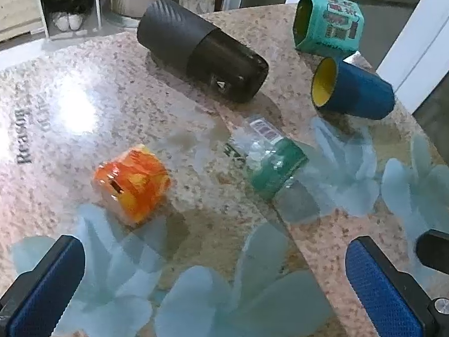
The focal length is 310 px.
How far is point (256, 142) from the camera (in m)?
0.32
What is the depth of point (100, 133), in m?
0.37
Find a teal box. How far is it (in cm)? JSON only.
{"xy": [327, 27], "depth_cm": 44.3}
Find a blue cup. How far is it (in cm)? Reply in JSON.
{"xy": [341, 87], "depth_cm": 39.3}
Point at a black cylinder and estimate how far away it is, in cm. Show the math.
Location: (185, 41)
Opposite edges: (187, 75), (216, 26)
Span in pixels = √((216 - 187)² + (75 - 26)²) = 57 px
True span ≈ 7.5 cm
Depth = focal length · true span / span in pixels = 310 · 7.5 / 57 = 40.8 cm
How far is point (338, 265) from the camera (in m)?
0.33
